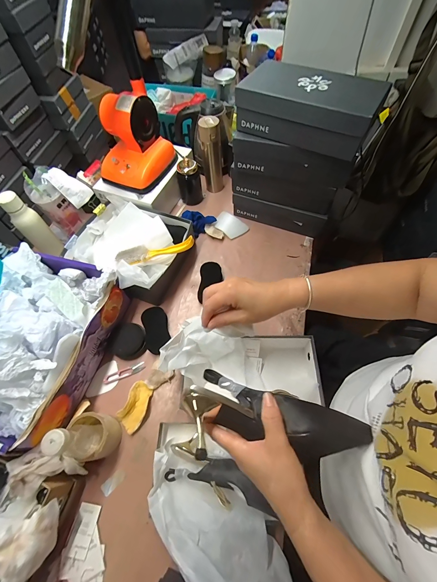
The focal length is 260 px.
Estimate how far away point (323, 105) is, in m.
0.54
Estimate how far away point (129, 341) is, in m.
0.67
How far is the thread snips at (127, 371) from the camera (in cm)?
66.0
